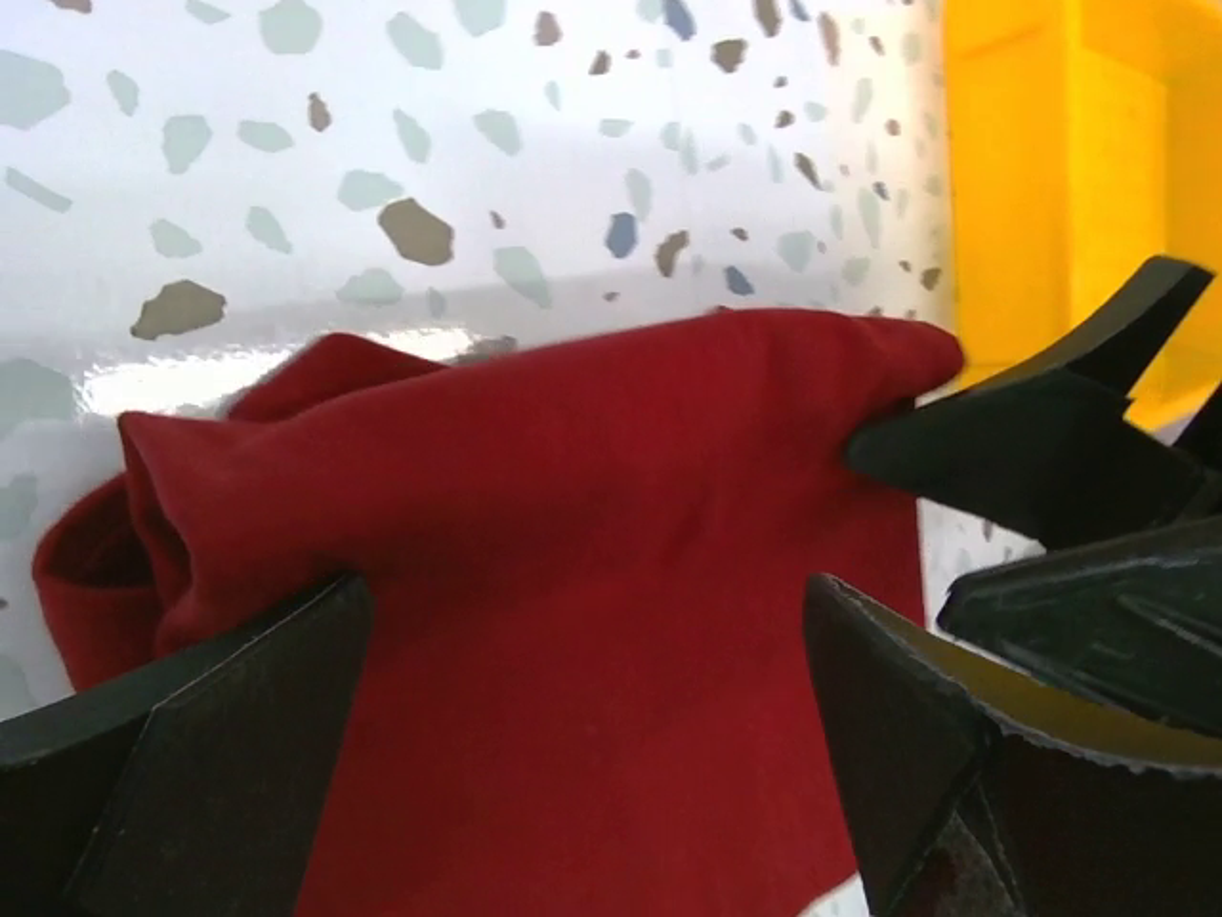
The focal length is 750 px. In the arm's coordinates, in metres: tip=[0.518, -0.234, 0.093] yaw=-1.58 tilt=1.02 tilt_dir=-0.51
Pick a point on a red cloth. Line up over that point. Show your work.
Red cloth: at (587, 526)
Going straight down, the gripper lands at: (498, 568)
Error right in the picture ≈ 0.025 m
Error up in the picture ≈ 0.009 m
Picture right, in the arm's axes = (cos(yaw), sin(yaw)) = (cos(-1.58), sin(-1.58)) = (-0.009, -1.000)
Picture up, in the arm's axes = (-sin(yaw), cos(yaw)) = (1.000, -0.009)
Move = error right × picture right + error up × picture up = 0.025 × (-0.009, -1.000) + 0.009 × (1.000, -0.009) = (0.009, -0.025) m
New position = tip + move = (0.518, -0.234) + (0.009, -0.025) = (0.527, -0.259) m
Length of the move = √(0.009² + (-0.025)²) = 0.027 m
Lined up before moving (within 0.02 m)? 0.027 ≥ 0.02, so no
